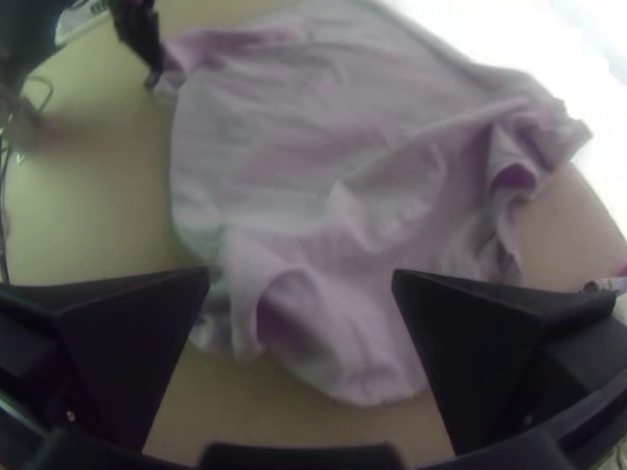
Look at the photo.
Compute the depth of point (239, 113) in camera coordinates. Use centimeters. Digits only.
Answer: 32.7
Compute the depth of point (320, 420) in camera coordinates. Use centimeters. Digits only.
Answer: 22.1
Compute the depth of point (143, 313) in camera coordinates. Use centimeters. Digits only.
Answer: 6.7
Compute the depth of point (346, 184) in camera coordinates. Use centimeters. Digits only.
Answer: 27.9
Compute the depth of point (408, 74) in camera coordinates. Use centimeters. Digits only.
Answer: 37.1
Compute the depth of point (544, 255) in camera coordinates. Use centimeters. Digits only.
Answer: 28.4
